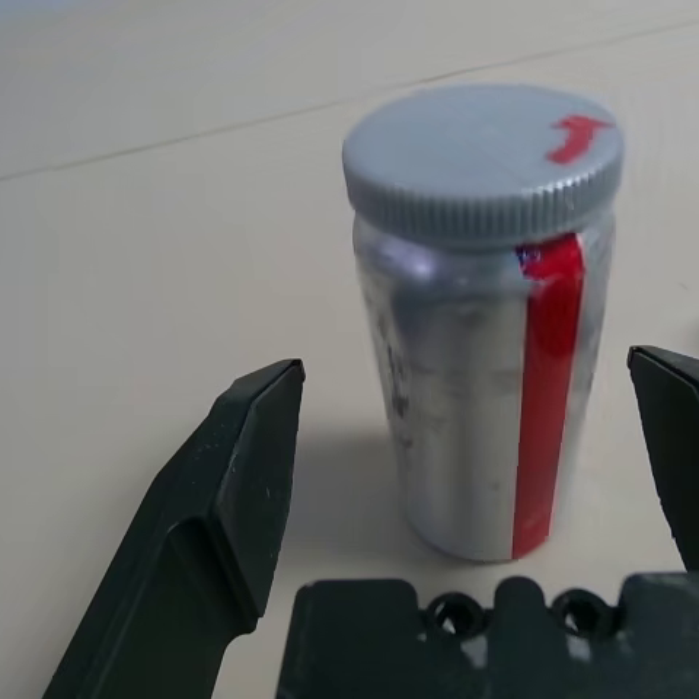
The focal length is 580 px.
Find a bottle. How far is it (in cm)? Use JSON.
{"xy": [482, 335], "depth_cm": 10.3}
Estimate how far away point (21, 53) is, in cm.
55.3
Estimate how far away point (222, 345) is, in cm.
23.1
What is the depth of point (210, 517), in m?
0.08
